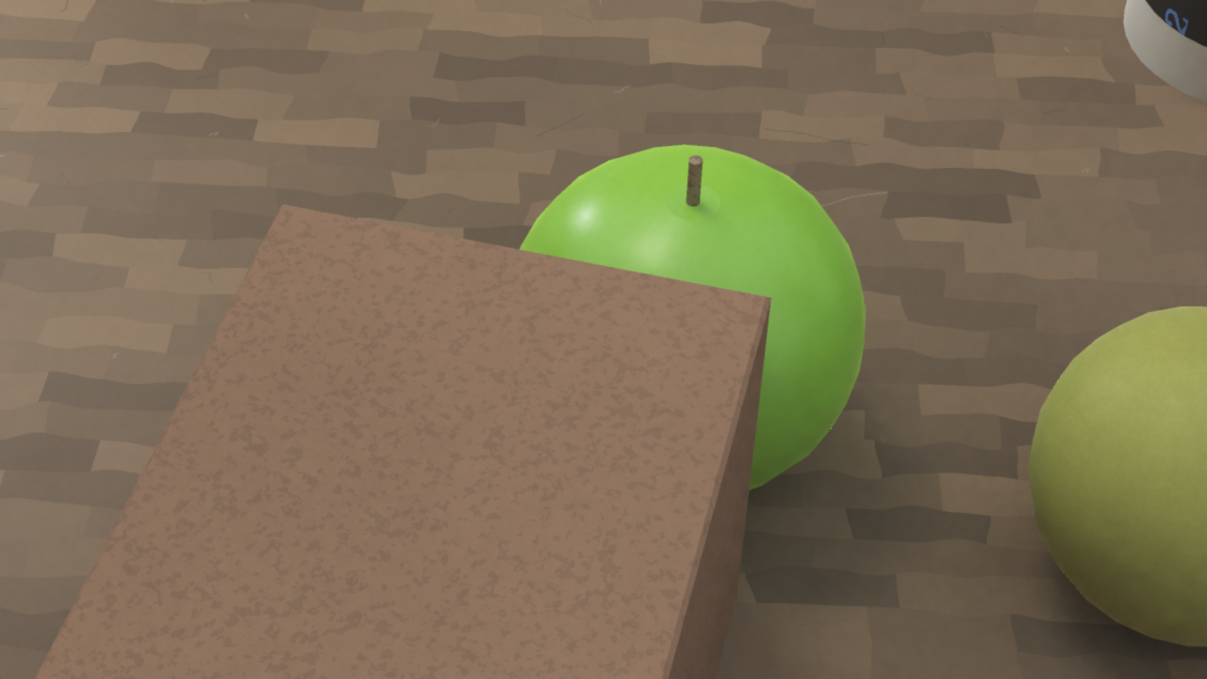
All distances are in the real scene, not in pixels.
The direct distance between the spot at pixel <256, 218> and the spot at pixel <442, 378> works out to 153 millimetres.
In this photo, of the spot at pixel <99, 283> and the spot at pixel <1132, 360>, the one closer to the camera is the spot at pixel <1132, 360>.
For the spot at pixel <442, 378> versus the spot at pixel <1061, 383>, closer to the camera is the spot at pixel <442, 378>.
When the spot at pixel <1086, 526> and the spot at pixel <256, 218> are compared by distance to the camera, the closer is the spot at pixel <1086, 526>.
